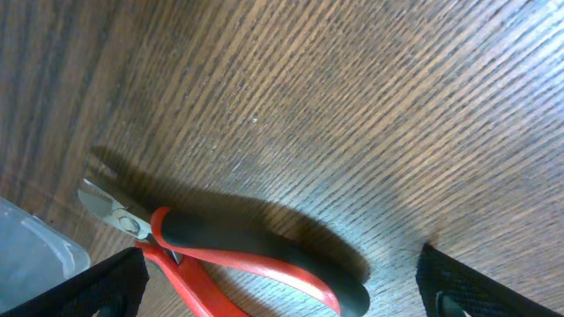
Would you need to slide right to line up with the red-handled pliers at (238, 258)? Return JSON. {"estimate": false}
